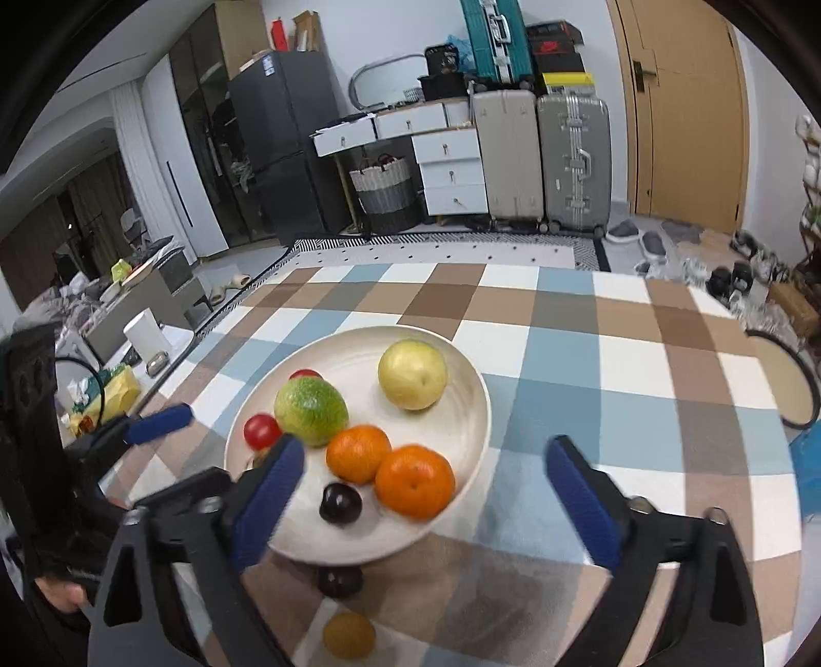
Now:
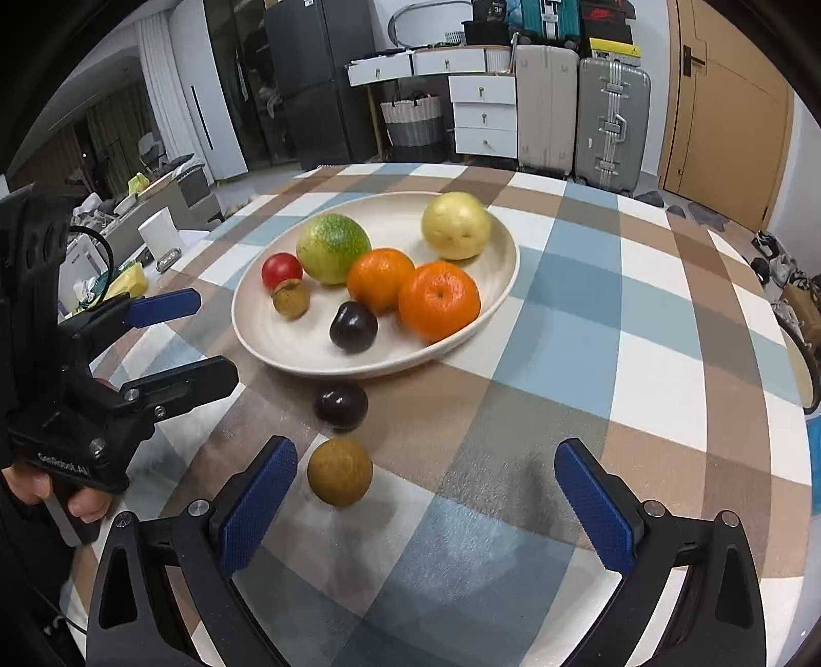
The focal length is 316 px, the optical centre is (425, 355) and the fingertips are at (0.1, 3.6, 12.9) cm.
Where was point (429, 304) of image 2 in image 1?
[406, 496]
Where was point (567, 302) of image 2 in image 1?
[546, 442]
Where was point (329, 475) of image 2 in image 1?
[339, 648]
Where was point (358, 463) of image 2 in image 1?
[361, 637]
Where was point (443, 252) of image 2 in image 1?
[406, 405]
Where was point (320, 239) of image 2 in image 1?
[296, 411]
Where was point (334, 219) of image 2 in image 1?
[306, 387]
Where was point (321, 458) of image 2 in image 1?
[331, 635]
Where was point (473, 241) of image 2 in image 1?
[433, 387]
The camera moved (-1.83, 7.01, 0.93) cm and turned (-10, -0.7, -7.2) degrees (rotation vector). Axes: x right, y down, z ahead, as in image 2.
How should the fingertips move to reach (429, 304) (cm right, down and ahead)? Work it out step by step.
Match in image 1: (406, 496)
Lens distortion: too large to triangulate
Estimated depth ≈ 15.9 cm
Right of the camera = (x − centre x) × depth ÷ focal length = (429 − 425) × 15.9 ÷ 316 = 0.2 cm
Down from the camera = (y − centre y) × depth ÷ focal length = (304 − 355) × 15.9 ÷ 316 = -2.6 cm
From the fingertips = (right, down, depth) − fingertips = (0.2, -2.6, 15.9) − (0.1, 3.6, 12.9) = (0.1, -6.2, 3.0) cm
If I closed now, would that point be between the fingertips? no
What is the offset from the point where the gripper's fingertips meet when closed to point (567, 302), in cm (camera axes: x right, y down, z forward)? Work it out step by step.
Match in image 1: (546, 442)
Lens distortion: too large to triangulate
Estimated depth ≈ 19.7 cm
Right of the camera ≈ 9.7 cm
Down from the camera ≈ -3.6 cm
From the fingertips = (right, down, depth) − fingertips = (9.7, -3.6, 19.7) − (0.1, 3.6, 12.9) = (9.6, -7.2, 6.8) cm
If I closed now, would that point be between the fingertips? no
